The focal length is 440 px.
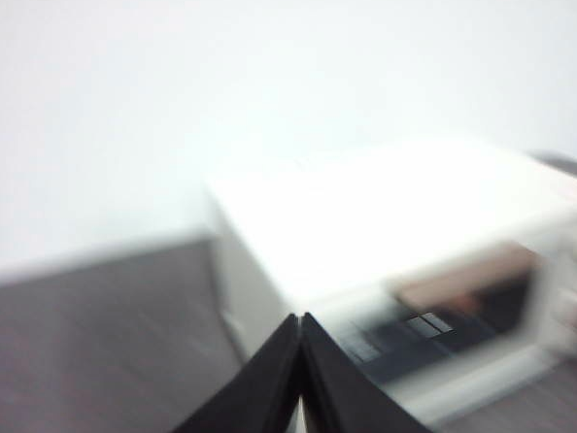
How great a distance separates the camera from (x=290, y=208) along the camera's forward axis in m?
0.403

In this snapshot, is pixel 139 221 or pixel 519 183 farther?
pixel 139 221

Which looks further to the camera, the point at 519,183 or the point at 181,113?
the point at 181,113

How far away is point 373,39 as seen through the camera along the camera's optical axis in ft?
2.439

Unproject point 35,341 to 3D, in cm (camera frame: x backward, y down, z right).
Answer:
(-54.7, 15.2, -30.8)

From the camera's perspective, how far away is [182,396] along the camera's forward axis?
469mm

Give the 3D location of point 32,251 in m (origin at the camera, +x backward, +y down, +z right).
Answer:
(-0.687, 0.054, -0.390)

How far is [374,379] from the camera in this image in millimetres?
393

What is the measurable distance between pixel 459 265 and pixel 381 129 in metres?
0.527

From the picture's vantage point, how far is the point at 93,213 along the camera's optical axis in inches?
27.43

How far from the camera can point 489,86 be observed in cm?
88.2

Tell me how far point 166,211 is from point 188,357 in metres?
0.298

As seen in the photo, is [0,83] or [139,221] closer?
[0,83]

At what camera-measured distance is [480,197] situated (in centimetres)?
41.3

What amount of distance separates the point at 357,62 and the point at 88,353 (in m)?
0.595

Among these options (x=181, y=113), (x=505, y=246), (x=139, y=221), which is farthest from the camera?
(x=139, y=221)

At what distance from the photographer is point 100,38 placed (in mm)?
595

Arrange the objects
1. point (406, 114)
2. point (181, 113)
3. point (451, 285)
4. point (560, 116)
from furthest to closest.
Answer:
point (560, 116), point (406, 114), point (181, 113), point (451, 285)

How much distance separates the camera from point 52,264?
0.700 metres

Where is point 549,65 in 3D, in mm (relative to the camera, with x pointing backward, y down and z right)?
(-920, -318, 549)

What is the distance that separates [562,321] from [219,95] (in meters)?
0.547

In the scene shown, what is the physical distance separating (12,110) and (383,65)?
57.2cm

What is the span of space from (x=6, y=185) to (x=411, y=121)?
682 mm
